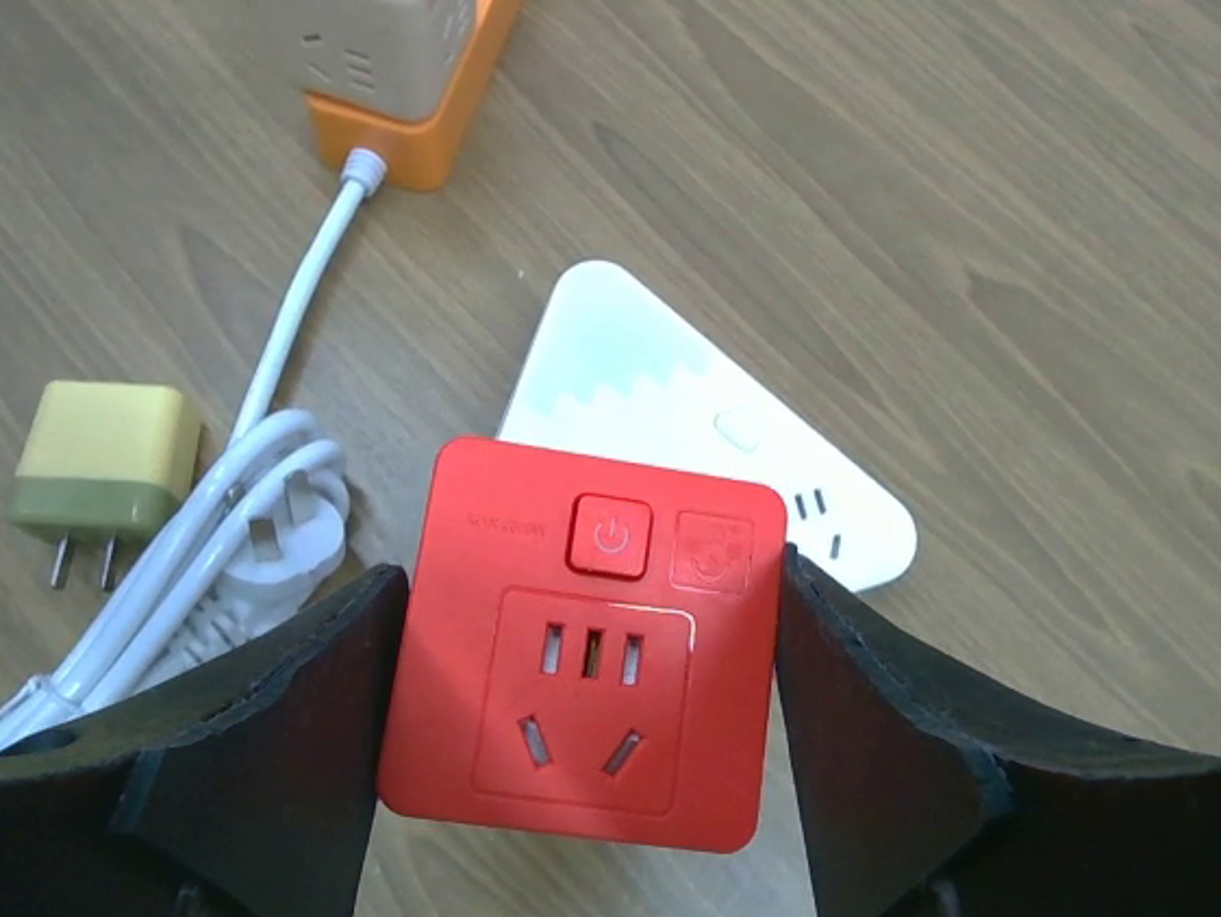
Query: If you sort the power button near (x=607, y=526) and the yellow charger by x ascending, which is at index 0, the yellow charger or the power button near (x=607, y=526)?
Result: the yellow charger
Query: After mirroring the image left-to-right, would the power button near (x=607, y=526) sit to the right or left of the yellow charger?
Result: left
